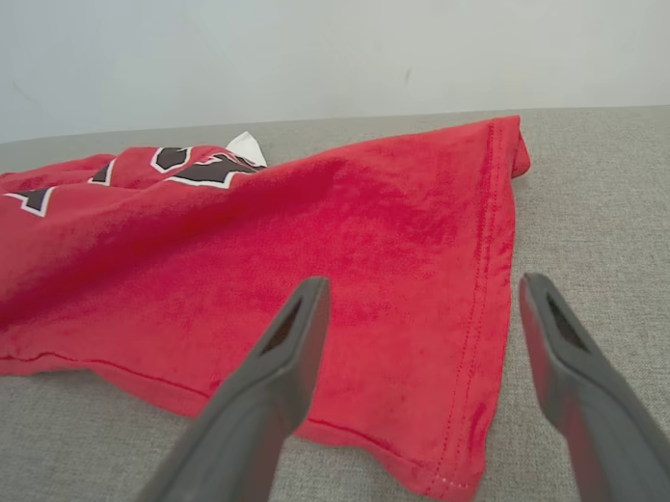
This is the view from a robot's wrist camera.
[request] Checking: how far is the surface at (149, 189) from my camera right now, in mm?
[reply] 232 millimeters
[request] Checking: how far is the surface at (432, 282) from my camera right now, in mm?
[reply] 219 millimeters
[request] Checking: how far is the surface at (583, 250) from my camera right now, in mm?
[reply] 223 millimeters
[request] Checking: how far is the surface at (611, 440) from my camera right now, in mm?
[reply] 62 millimeters
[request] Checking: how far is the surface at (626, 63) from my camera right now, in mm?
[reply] 516 millimeters
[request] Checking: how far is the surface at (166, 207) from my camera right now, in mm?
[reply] 231 millimeters
